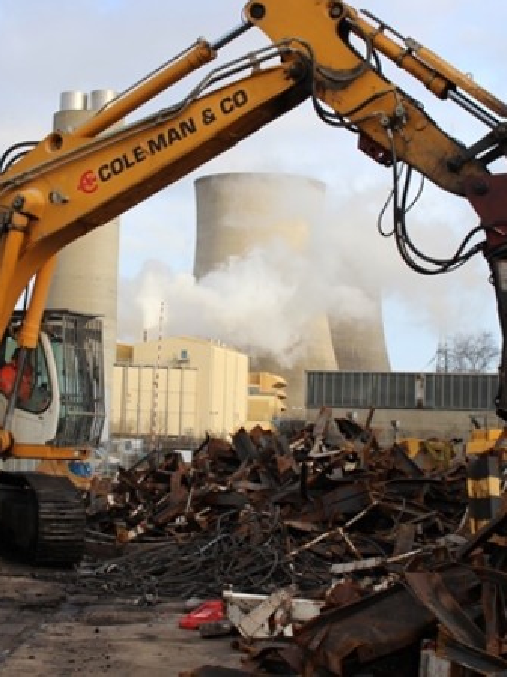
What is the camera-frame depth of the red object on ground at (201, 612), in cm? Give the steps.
Opposite edges: (178, 624), (224, 607)
Physical span across the view ≈ 35.0 cm
Span in the image = √((224 - 178)² + (624 - 607)²) = 49 px
Focal length ≈ 1280 px
Distance = focal length · physical span / span in the image = 1280 · 35.0 / 49 = 914.3 cm
